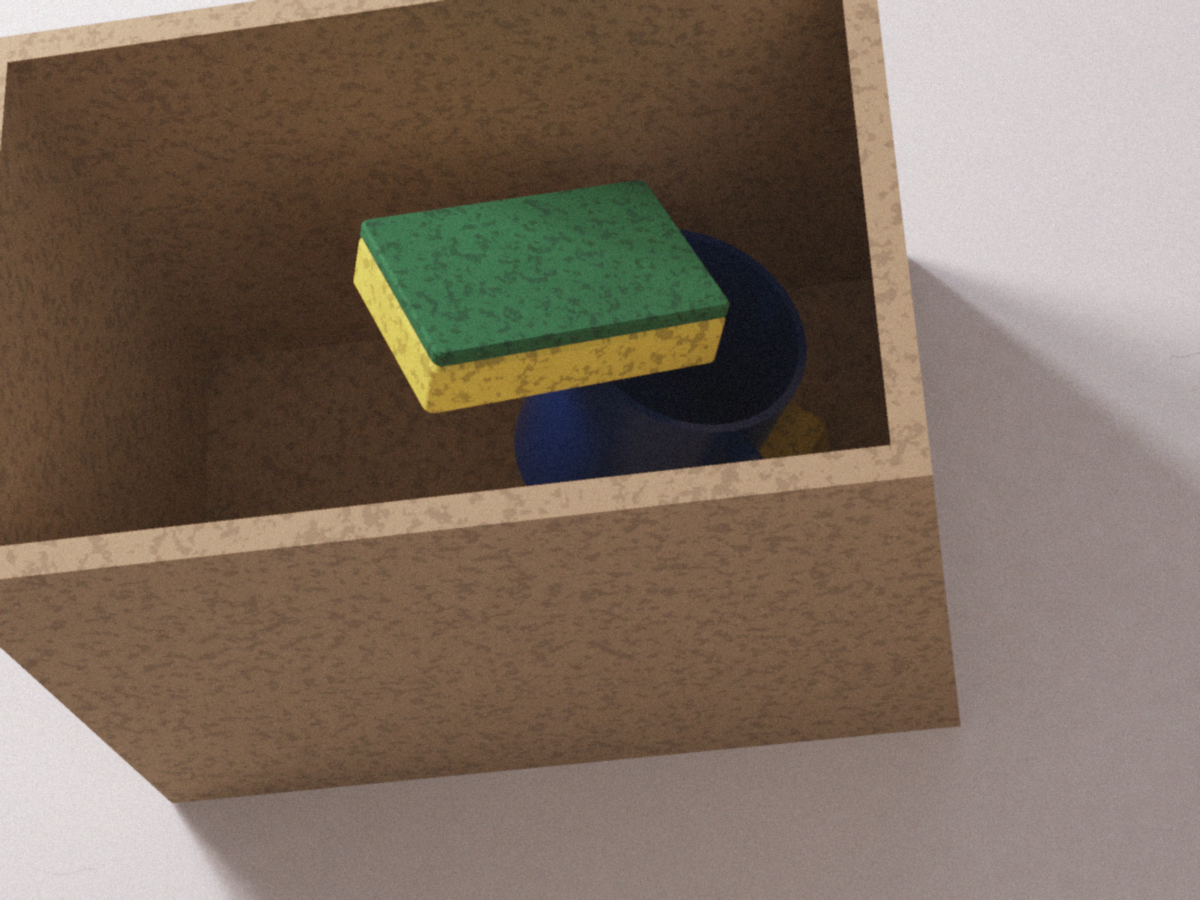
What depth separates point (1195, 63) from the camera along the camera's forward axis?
0.985 m

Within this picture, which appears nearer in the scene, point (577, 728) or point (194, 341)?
point (577, 728)

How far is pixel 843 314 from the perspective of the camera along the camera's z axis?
95.9cm

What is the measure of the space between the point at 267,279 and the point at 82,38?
0.525ft

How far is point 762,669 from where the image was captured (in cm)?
82.0

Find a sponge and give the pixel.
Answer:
[537, 294]

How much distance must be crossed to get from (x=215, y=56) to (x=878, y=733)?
339 millimetres

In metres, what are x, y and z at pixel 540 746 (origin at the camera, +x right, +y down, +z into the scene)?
(-0.022, 0.108, 0.881)

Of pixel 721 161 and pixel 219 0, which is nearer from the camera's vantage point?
pixel 721 161

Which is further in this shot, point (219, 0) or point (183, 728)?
point (219, 0)

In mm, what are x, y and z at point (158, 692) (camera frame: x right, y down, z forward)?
(-149, 82, 814)

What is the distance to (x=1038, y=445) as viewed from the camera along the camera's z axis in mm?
924

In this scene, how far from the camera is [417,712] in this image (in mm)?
843

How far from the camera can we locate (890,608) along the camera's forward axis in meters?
0.776

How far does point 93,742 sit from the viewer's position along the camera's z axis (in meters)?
0.938

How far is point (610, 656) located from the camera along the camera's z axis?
0.803 meters

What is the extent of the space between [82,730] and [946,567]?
1.116 feet

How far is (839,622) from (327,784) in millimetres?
230
